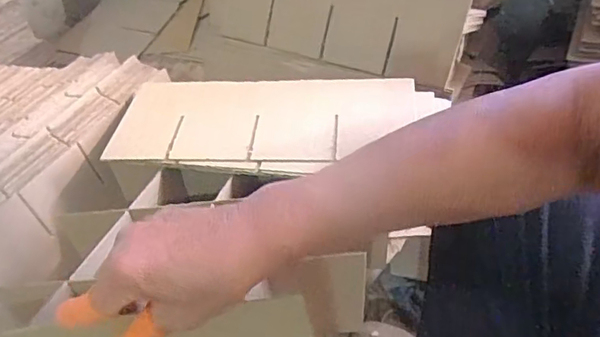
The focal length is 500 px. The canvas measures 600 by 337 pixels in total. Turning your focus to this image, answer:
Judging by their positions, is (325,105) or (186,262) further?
(325,105)

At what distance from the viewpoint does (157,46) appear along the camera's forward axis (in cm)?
91.3

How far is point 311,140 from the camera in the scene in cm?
50.6

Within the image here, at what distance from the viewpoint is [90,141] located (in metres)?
0.562

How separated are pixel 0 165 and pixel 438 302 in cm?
51.5

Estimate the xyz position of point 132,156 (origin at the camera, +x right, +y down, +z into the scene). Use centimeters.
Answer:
(-17.1, -1.2, 50.7)

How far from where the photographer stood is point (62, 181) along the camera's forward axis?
1.745 feet

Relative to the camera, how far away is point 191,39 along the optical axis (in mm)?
896

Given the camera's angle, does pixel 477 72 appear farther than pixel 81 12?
No

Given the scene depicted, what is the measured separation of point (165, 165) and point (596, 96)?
372mm

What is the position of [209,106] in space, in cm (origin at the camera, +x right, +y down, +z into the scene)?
(-10.1, -6.9, 55.5)

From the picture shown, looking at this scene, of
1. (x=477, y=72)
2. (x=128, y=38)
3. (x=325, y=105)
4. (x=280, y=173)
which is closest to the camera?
(x=280, y=173)

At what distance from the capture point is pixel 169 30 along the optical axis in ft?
3.074

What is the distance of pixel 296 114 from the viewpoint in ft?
1.747

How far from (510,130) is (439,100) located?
25.6 cm

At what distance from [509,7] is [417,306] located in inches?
21.87

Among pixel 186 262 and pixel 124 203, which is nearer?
pixel 186 262

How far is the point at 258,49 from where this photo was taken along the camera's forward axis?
0.663 metres

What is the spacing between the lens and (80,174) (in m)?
0.551

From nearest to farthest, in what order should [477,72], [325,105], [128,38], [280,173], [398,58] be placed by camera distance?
[280,173]
[325,105]
[398,58]
[477,72]
[128,38]

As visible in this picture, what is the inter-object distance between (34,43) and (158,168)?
443 millimetres

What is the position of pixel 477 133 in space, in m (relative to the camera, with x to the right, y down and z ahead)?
(0.101, -0.020, 0.290)

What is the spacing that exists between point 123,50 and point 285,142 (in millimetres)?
581
